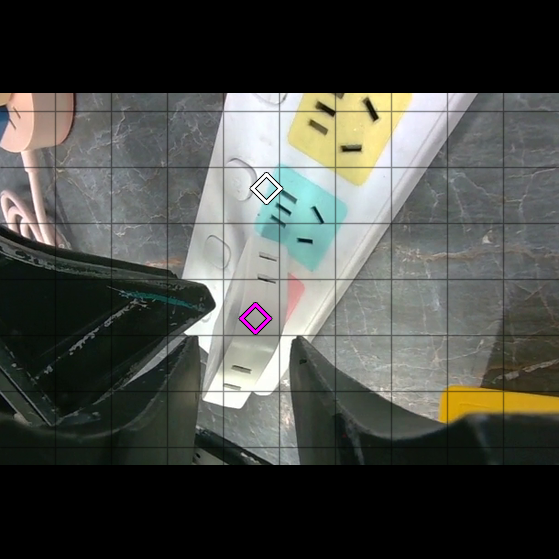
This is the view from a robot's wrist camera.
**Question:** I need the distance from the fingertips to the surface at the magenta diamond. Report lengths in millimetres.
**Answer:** 18 millimeters

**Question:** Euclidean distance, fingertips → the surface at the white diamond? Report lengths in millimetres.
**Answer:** 64 millimeters

